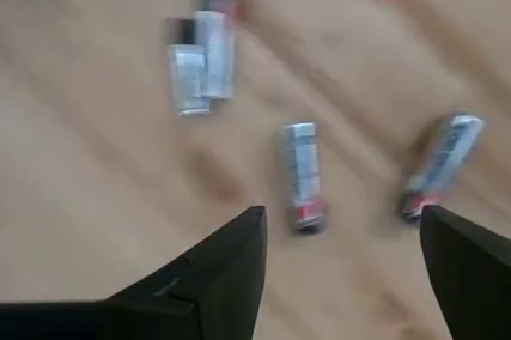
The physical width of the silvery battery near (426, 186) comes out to 0.5 inches.
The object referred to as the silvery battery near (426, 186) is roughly 2.0 inches long.
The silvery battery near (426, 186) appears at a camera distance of 6.6 inches.
